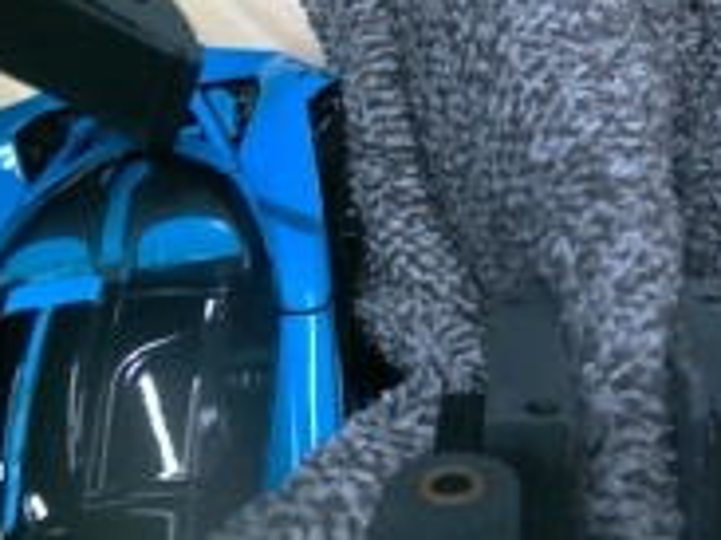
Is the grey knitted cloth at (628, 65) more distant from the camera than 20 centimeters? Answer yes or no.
no
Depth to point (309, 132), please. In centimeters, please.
approximately 12.2 centimeters
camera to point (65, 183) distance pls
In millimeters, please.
approximately 136 millimeters
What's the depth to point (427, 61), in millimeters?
approximately 103 millimeters
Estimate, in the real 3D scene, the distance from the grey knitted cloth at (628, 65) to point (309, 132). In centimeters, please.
approximately 5.0 centimeters
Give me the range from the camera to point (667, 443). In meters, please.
approximately 0.070 meters
